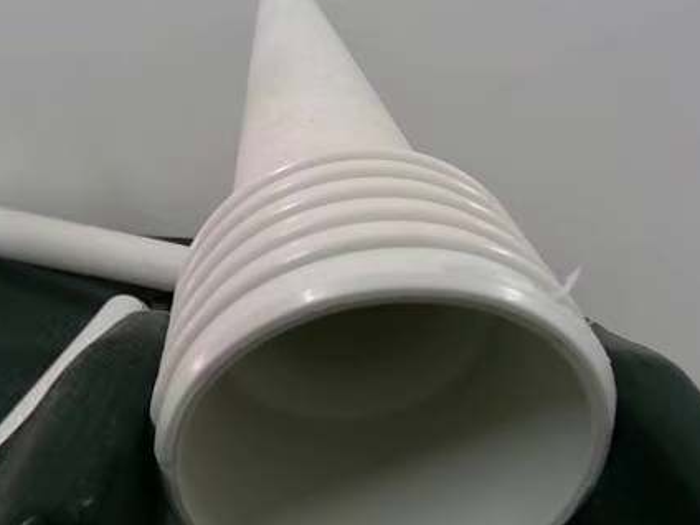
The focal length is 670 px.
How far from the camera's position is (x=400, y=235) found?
0.06m

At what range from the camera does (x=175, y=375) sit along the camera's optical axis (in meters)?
0.06

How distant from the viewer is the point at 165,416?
0.200ft

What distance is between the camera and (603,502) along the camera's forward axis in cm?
7.0

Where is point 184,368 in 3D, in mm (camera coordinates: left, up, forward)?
(15, -10, 61)

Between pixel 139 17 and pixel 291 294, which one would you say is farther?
pixel 139 17

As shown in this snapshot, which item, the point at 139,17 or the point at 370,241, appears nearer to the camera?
the point at 370,241

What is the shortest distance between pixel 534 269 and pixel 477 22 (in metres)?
0.37

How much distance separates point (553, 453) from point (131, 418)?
0.04 metres

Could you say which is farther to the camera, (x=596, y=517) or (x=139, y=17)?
(x=139, y=17)

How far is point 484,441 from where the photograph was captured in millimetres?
82

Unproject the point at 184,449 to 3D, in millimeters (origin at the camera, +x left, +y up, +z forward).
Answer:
(17, -19, 66)

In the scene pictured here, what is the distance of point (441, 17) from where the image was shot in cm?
40.1

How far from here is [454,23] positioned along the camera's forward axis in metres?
0.40

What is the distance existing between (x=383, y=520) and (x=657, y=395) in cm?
3.5

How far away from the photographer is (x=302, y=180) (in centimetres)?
7.2

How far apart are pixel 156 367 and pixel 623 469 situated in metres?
0.05

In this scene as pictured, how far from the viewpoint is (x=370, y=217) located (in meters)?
0.07

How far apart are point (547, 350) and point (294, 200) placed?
32 mm

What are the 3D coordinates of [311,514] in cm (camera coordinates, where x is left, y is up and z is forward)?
(0.5, -3.1, 8.1)
